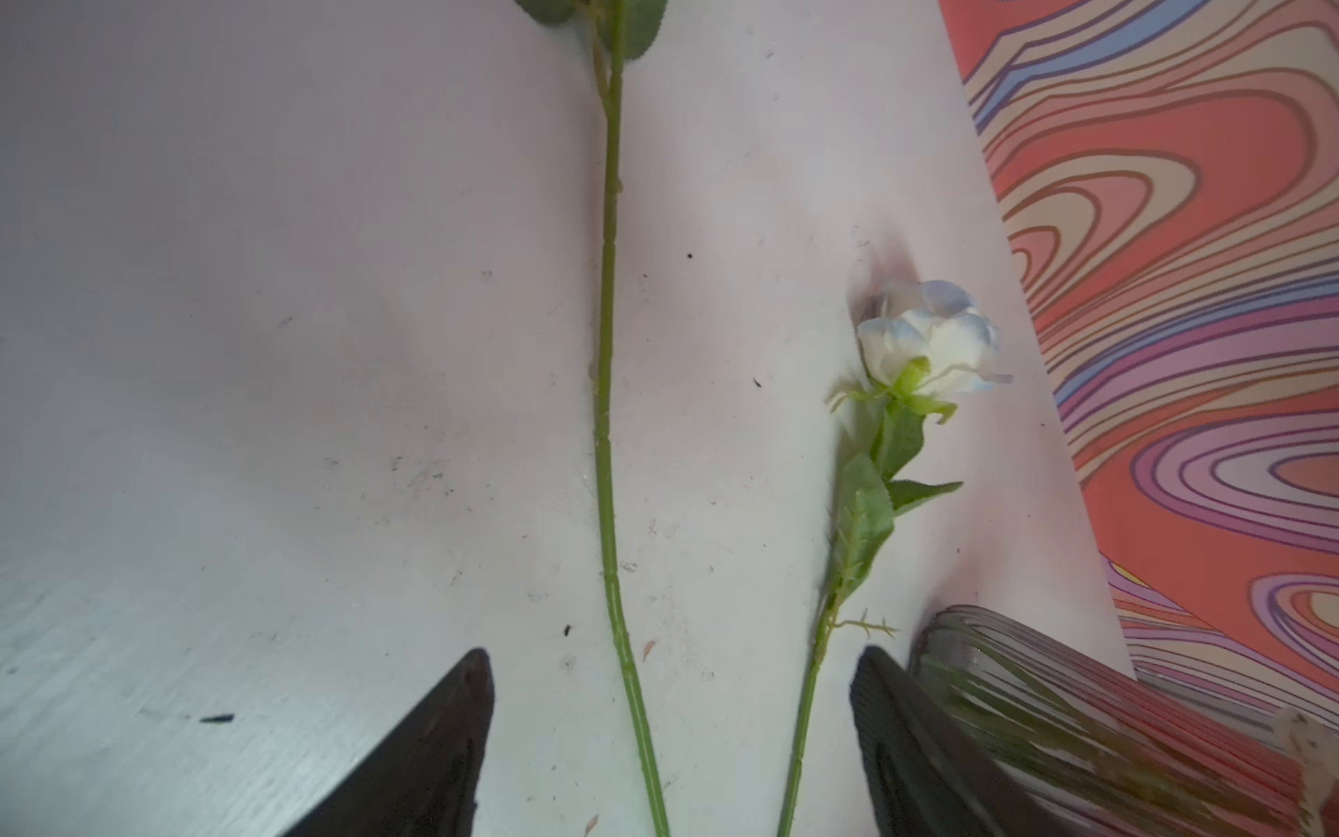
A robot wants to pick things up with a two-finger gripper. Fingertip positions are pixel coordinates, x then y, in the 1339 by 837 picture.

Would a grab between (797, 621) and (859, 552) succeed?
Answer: Yes

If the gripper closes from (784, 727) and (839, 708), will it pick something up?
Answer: No

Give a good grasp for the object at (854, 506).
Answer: [[794, 582], [863, 594]]

